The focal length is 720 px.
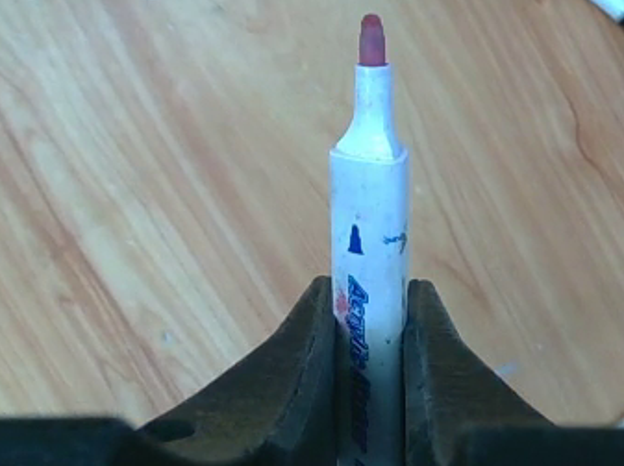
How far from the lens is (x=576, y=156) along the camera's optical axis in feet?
0.850

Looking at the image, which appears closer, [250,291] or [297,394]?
[297,394]

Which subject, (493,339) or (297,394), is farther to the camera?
(493,339)

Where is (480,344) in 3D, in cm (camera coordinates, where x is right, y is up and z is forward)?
(6.4, -4.2, 27.0)

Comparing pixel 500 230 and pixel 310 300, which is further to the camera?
pixel 500 230

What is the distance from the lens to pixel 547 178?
26.1 centimetres

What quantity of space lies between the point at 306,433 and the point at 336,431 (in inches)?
1.40

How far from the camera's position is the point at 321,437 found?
0.325ft

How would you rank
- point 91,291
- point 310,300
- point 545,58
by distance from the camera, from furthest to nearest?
1. point 91,291
2. point 545,58
3. point 310,300

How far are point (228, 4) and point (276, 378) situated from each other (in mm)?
197

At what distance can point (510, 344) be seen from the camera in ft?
0.882

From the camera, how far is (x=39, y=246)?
0.908ft

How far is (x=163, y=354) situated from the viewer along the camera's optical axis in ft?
0.912

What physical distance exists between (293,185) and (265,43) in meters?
0.053

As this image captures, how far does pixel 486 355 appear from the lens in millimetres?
270

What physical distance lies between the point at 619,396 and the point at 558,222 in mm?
73

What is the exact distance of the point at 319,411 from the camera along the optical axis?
0.098m

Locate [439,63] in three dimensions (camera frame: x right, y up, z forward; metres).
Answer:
(0.047, 0.062, 0.259)

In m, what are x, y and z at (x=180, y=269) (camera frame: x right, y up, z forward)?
(-0.047, -0.013, 0.274)

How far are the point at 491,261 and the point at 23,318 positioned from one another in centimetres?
17.4

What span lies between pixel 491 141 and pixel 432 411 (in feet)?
0.640

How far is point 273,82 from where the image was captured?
0.867 feet

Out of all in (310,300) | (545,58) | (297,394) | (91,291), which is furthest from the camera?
(91,291)
